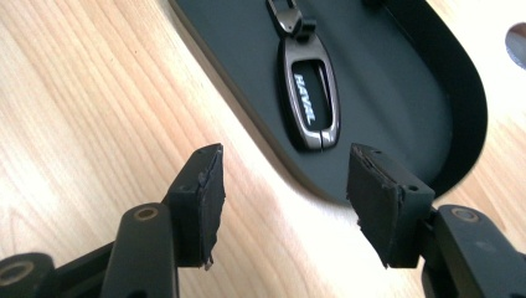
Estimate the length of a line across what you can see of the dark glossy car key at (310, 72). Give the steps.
Actual span ≈ 4.0 cm
Opposite edges: (279, 77), (332, 69)
Span in the image = √((332 - 279)² + (77 - 69)²) = 54 px
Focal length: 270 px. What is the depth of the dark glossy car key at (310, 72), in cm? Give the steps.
Distance = focal length × actual span / span in the image = 270 × 4.0 / 54 = 20.0 cm
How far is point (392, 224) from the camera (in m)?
0.073
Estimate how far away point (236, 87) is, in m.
0.187
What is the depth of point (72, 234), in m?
0.178
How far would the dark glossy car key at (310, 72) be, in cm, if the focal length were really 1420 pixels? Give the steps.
Distance = focal length × actual span / span in the image = 1420 × 4.0 / 54 = 105.2 cm
